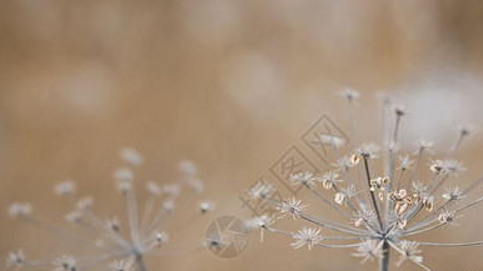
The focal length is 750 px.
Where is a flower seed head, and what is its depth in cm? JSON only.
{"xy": [307, 237], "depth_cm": 30.0}
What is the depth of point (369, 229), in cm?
29.8
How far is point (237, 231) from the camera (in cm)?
36.3
